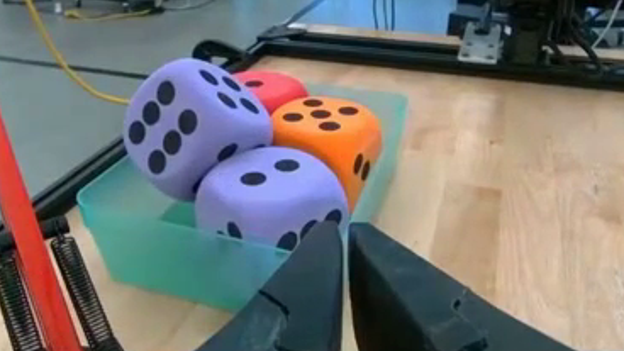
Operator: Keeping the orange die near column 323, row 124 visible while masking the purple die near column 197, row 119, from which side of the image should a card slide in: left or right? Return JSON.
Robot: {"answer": "left"}
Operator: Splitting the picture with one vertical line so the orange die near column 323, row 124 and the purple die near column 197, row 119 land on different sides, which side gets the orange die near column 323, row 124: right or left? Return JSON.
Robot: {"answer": "right"}
